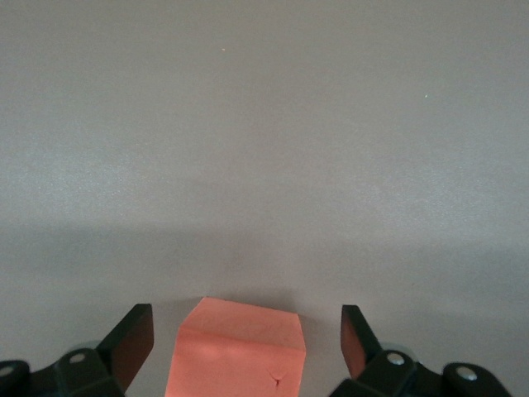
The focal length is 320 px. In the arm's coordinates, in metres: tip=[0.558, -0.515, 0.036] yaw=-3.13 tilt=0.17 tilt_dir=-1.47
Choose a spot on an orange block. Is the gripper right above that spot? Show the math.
Orange block: at (235, 349)
Where the gripper would land: (247, 323)
Gap right in the picture ≈ -0.004 m
Gap up in the picture ≈ -0.006 m
Picture right, in the arm's axes = (cos(yaw), sin(yaw)) = (cos(-3.13), sin(-3.13)) = (-1.000, -0.012)
Picture up, in the arm's axes = (-sin(yaw), cos(yaw)) = (0.012, -1.000)
Move = gap right × picture right + gap up × picture up = -0.004 × (-1.000, -0.012) + (-0.006) × (0.012, -1.000) = (0.004, 0.006) m
New position = tip + move = (0.558, -0.515) + (0.004, 0.006) = (0.562, -0.509) m
Length of the move = √(0.004² + 0.006²) = 0.007 m
Lined up (within 0.02 m)? 0.007 < 0.02, so yes
